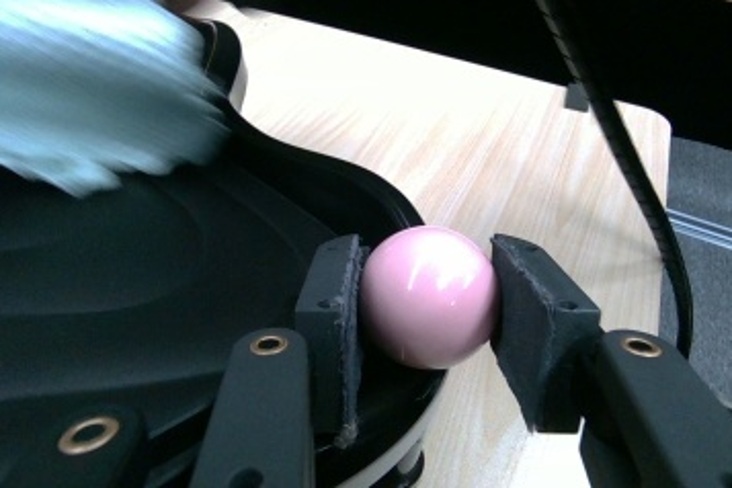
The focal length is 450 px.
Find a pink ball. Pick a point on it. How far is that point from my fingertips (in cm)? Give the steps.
Where the fingertips would meet: at (425, 271), depth: about 11.4 cm
Pink ball: at (427, 281), depth: about 9.1 cm
Forward = object depth - fingertip depth = 9.1 - 11.4 = -2.3 cm
Right of the fingertips: about -0.1 cm
Down from the fingertips: about 0.1 cm
Distance = sqrt(forward^2 + right^2 + down^2) = sqrt((-2.3)^2 + (-0.1)^2 + 0.1^2) = 2.3 cm
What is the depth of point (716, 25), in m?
1.081
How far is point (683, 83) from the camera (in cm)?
121.6
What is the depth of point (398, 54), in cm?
46.3
